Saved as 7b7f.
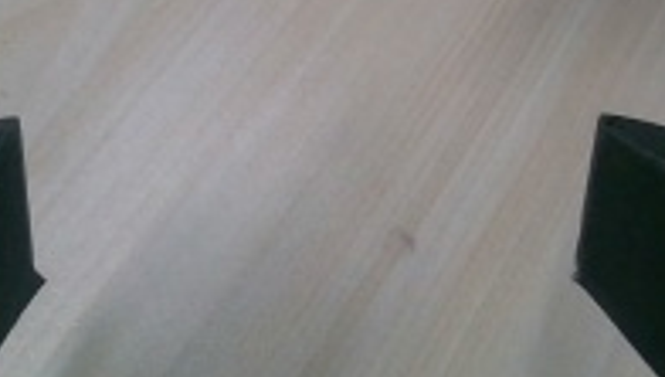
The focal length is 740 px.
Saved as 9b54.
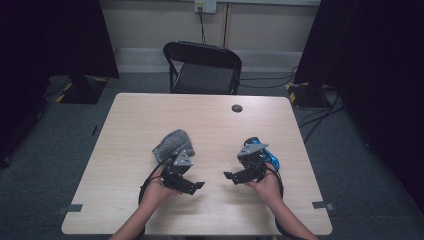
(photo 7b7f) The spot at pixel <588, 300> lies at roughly 0.156 m from the camera.
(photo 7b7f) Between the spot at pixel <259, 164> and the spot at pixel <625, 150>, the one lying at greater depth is the spot at pixel <259, 164>.
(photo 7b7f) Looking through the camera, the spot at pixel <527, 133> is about 0.168 m away.
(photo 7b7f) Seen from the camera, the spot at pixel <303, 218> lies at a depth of 0.150 m.
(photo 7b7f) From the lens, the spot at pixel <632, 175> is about 0.092 m away.
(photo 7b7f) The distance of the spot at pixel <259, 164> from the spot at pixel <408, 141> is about 0.033 m.
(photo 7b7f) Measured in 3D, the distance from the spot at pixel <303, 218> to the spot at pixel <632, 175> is 0.071 m.
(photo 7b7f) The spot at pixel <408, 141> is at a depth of 0.162 m.
